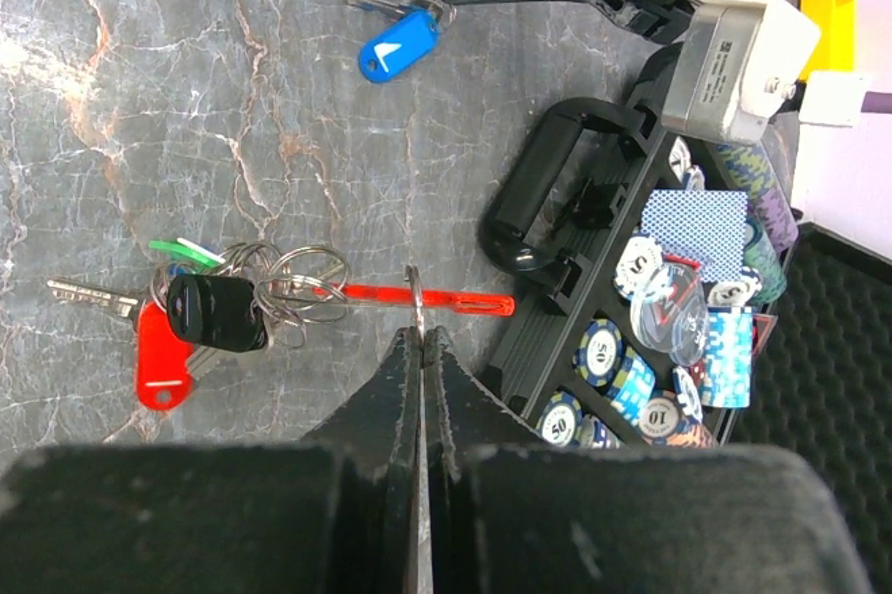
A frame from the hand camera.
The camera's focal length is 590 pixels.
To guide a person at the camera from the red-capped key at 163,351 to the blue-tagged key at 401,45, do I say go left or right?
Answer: Right
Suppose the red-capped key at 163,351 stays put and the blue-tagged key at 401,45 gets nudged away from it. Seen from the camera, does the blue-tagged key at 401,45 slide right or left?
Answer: Right
